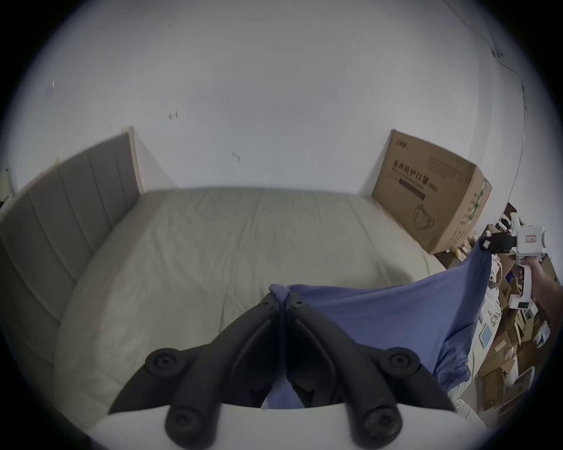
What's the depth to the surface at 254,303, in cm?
37.3 cm
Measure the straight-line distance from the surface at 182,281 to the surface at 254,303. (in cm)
20.6 cm
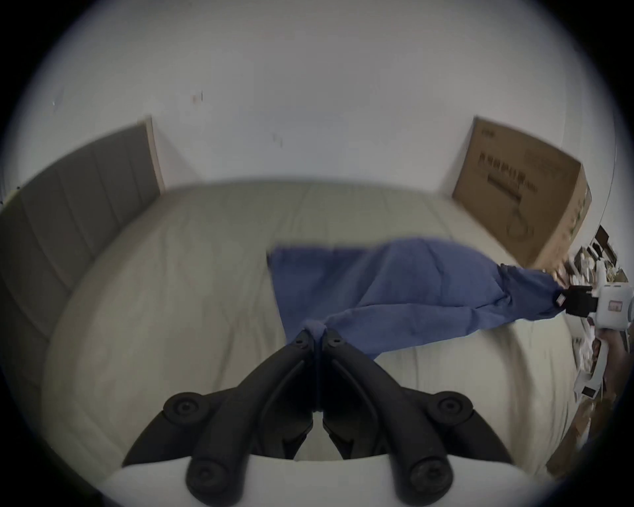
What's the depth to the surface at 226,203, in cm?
54.0 cm
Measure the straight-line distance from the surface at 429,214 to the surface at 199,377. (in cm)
76.4 cm
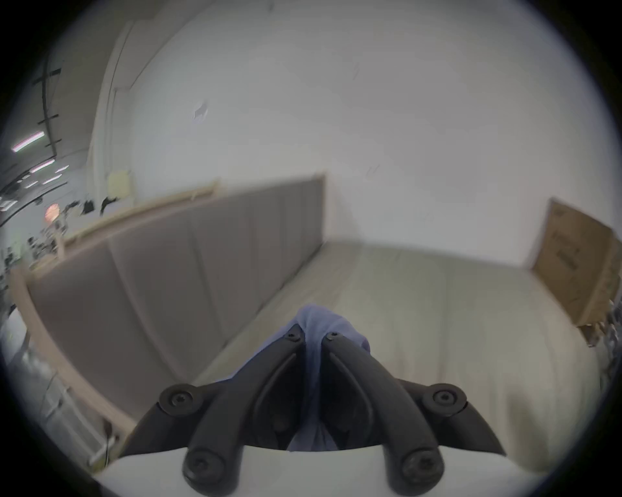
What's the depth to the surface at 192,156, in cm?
130.5 cm
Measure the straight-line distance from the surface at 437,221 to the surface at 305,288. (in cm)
79.4 cm
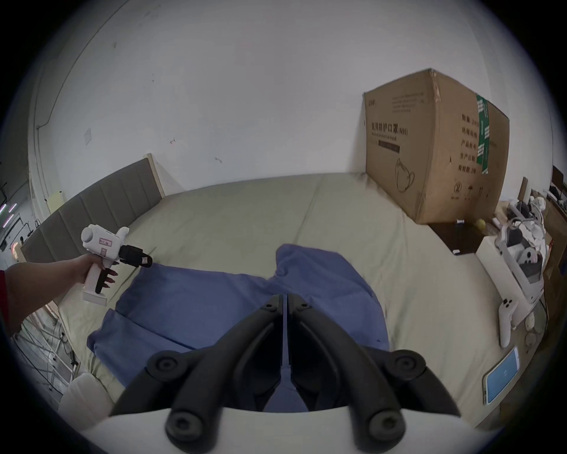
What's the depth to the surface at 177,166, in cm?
102.0 cm
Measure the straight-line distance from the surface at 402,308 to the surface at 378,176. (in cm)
70.4 cm
